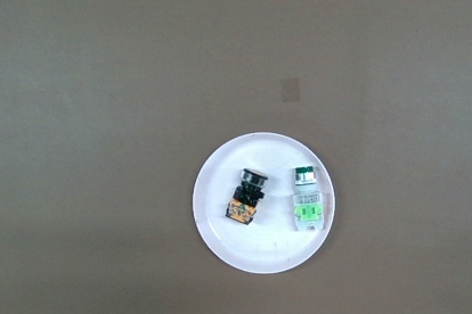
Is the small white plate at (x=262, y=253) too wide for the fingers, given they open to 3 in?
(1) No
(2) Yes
(2) Yes
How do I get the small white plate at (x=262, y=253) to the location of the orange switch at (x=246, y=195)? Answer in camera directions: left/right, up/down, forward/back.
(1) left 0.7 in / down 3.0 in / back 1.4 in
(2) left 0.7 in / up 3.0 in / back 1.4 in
(2) left 0.7 in / up 3.0 in / back 1.4 in
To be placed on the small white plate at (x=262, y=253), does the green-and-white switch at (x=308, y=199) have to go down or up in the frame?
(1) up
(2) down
(2) down
